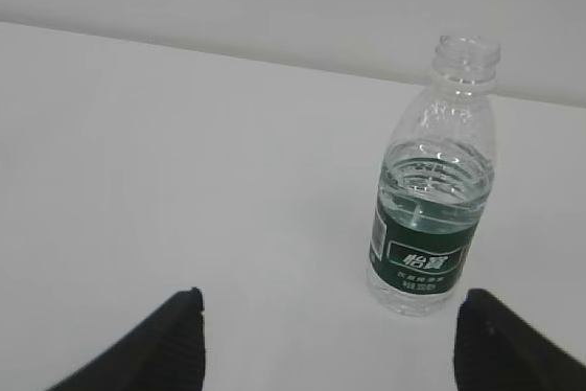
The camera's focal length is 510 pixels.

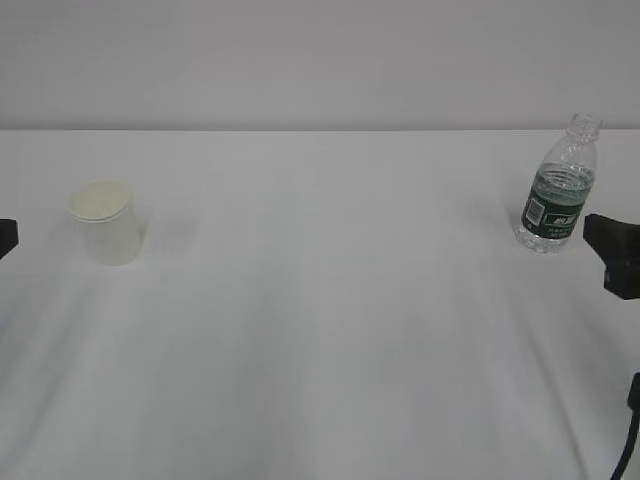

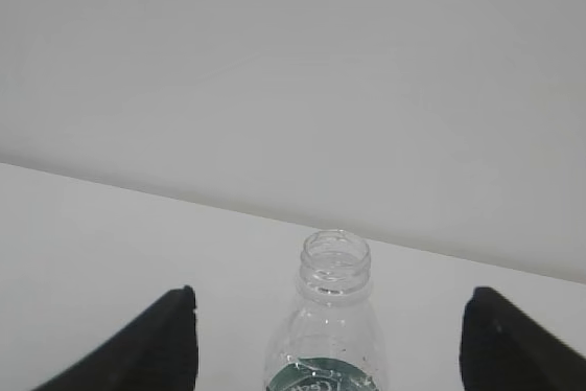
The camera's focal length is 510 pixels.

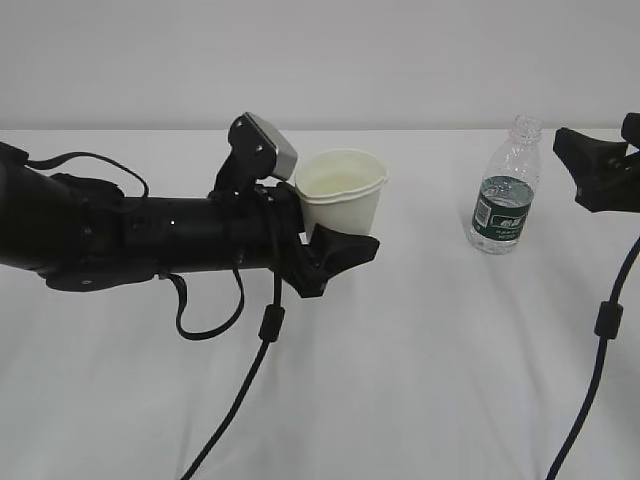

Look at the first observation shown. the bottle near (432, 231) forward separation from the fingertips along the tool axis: 0.141 m.
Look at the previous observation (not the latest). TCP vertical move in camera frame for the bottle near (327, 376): Down.
